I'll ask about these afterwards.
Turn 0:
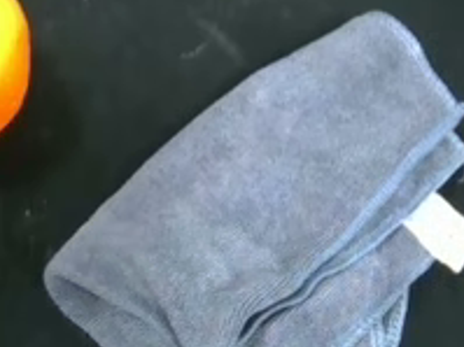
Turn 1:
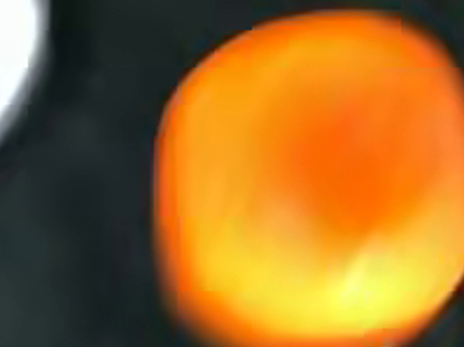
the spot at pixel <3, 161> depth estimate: 17.8 cm.
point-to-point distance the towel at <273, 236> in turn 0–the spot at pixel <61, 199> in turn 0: 8.3 cm.
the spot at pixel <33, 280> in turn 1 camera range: 18.1 cm.
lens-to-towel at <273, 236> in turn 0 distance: 29.1 cm.
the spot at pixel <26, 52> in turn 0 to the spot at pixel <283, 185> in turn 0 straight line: 11.0 cm.
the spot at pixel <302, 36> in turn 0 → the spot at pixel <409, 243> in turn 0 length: 11.1 cm.
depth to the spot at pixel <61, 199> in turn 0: 29.0 cm.
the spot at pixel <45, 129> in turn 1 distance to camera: 18.2 cm.
